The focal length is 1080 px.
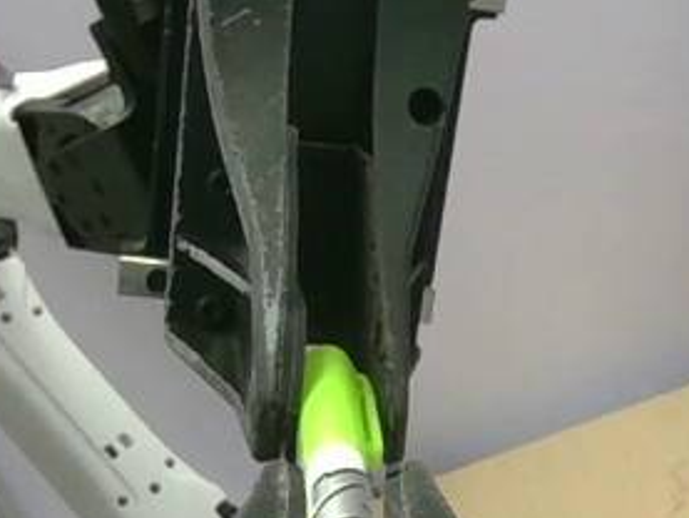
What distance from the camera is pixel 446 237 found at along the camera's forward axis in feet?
2.67

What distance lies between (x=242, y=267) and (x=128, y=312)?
2.005ft

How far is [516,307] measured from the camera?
32.62 inches

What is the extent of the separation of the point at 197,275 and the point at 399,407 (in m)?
0.07

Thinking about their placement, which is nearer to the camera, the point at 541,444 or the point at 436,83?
the point at 436,83

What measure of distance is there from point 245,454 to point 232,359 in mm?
650

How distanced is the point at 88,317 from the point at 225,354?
0.62m

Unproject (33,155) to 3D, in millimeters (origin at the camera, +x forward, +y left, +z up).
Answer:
(410, 116, 38)

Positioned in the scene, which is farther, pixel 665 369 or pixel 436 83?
pixel 665 369

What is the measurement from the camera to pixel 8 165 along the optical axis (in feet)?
1.43

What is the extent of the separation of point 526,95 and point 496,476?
281 millimetres

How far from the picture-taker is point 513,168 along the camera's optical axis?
0.80m

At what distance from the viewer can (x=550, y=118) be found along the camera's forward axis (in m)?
0.79

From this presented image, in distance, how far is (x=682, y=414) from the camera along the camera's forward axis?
78.3 centimetres

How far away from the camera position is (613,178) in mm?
801

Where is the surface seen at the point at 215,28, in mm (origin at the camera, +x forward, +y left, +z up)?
(232, 27, 47)

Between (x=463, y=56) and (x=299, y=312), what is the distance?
0.08m

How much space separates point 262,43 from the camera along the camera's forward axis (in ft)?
0.76

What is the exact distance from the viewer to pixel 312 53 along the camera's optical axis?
0.24m

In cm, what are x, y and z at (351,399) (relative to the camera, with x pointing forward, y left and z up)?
(18.5, -0.1, -2.4)
